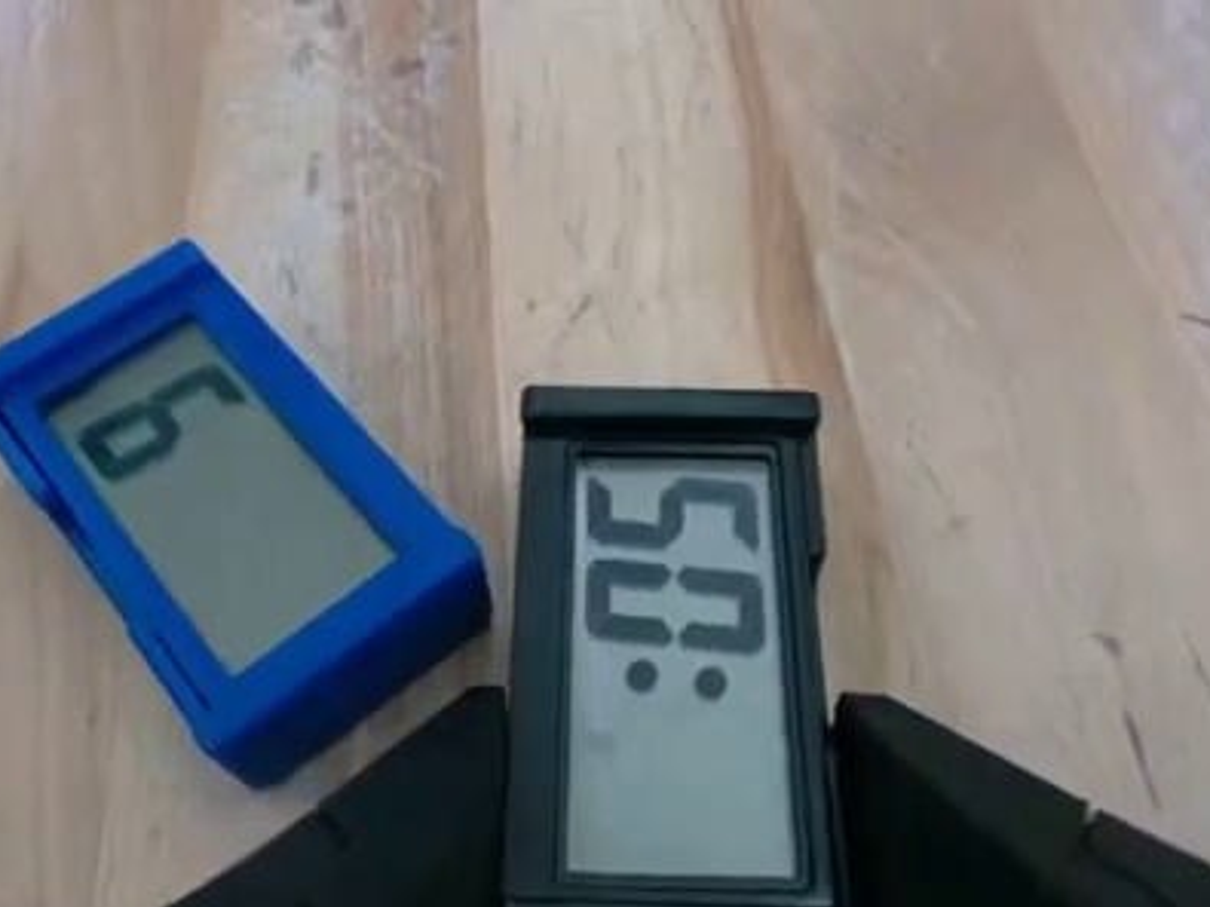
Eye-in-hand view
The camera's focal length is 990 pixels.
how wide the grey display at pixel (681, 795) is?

Close to 0.8 inches.

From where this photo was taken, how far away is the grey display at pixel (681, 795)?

3.6 inches, roughly.

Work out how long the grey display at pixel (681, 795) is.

That's around 1.6 inches.

